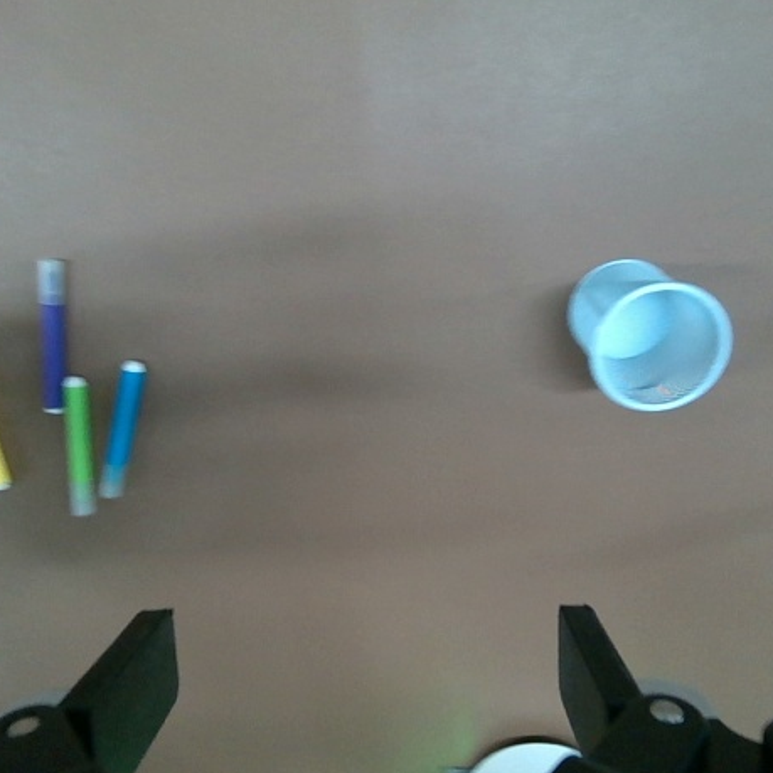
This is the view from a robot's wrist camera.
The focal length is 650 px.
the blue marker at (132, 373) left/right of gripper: left
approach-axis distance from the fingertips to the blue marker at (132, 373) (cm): 38.2
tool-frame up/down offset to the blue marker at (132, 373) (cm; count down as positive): -2.5
